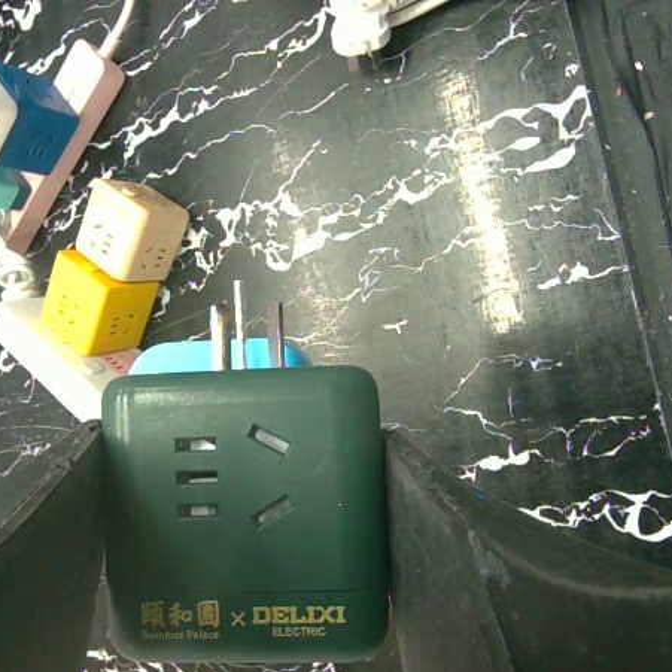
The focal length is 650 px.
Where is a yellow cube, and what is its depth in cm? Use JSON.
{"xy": [96, 309], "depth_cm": 46.6}
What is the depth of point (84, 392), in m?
0.457
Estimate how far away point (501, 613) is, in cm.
7.2
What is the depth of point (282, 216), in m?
0.450
